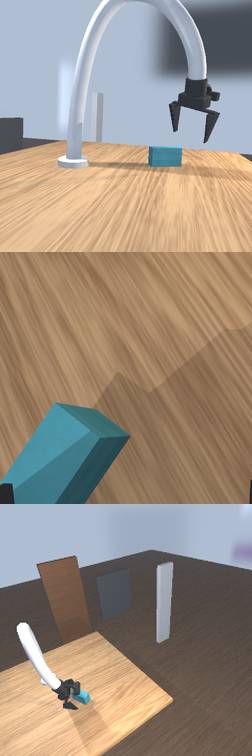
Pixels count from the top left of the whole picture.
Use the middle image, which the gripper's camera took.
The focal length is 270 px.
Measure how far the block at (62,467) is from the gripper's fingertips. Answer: approx 7.2 cm
